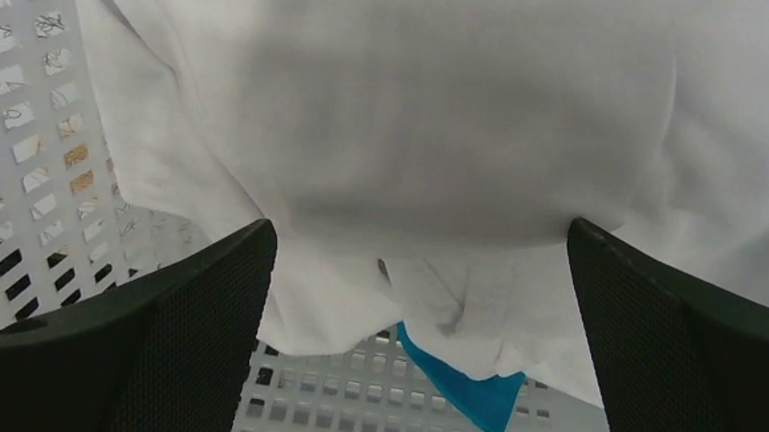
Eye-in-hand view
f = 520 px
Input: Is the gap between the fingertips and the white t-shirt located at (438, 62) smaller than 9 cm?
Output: Yes
